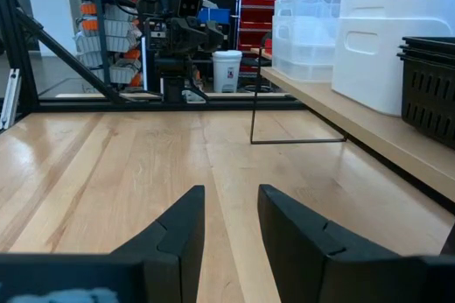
The lateral offset of the basket near x=442, y=81 from the gripper fingertips is 156 mm right.
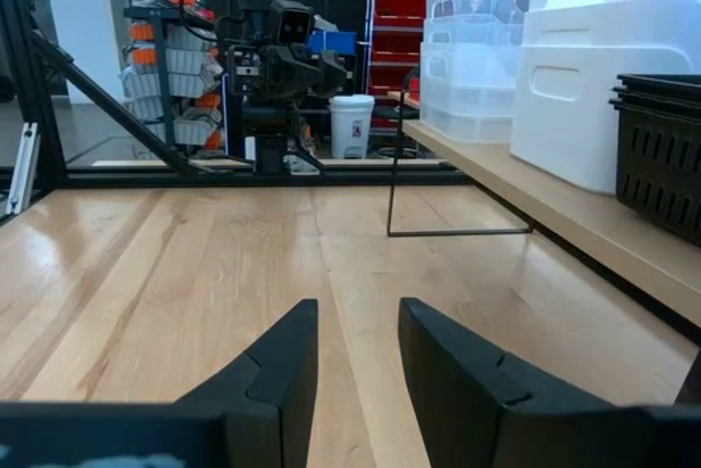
The lateral offset of the basket near x=677, y=141 from the gripper fingertips is 156 mm right.
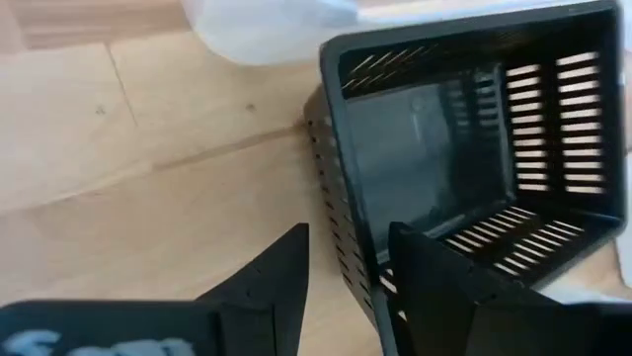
The lateral offset of the basket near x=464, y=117 from the gripper fingertips is 74 mm right.
